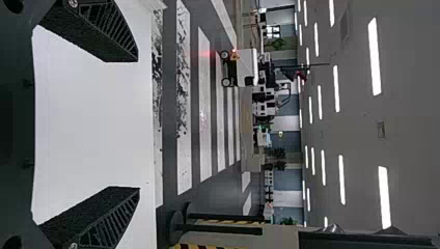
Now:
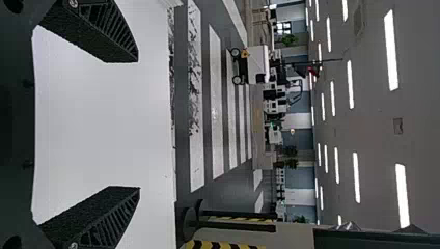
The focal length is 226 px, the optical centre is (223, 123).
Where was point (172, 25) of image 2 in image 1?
[161, 26]
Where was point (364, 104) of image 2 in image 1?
[350, 107]
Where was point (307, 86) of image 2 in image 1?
[295, 89]
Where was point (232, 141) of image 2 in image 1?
[221, 143]
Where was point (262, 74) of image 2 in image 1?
[250, 77]
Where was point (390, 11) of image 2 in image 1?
[374, 19]
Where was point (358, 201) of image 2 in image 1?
[343, 203]
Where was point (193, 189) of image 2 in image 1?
[180, 192]
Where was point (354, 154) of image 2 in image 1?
[340, 156]
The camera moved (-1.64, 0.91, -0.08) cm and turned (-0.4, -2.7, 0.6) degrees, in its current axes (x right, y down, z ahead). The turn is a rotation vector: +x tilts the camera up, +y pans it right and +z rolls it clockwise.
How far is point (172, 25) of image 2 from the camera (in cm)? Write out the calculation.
In image 1: (161, 26)
Lens distortion: small
With the camera's turn undone = (161, 26) rotated by (0.4, 2.7, -0.6) degrees = (171, 26)
Shift in x = 171 - 172 = -1 px, too small to triangulate
Estimated depth ≈ 220.1 cm
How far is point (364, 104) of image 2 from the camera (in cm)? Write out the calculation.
In image 1: (350, 107)
Lens distortion: small
With the camera's turn undone = (350, 107) rotated by (0.4, 2.7, -0.6) degrees = (364, 104)
Shift in x = 364 - 364 = 0 px, too small to triangulate
Estimated depth ≈ 487.3 cm
